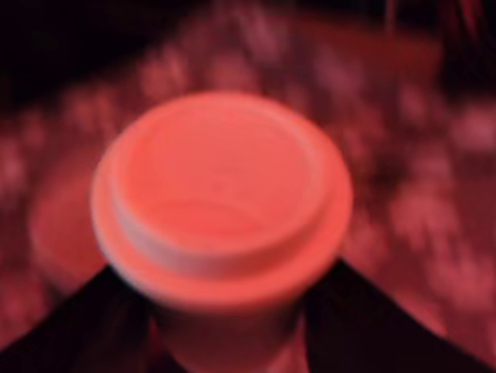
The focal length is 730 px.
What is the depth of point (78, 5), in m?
0.52
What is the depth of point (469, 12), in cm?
130.3
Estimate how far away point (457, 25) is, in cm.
129.4
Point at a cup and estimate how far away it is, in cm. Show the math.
Pixel: (222, 198)
Opposite edges: (135, 286), (336, 150)
Span in pixels = sqrt((336 - 135)^2 + (286 - 150)^2) = 243 px
Physical span: about 3.5 cm
Distance = focal length * physical span / span in pixels = 730 * 3.5 / 243 = 10.5 cm
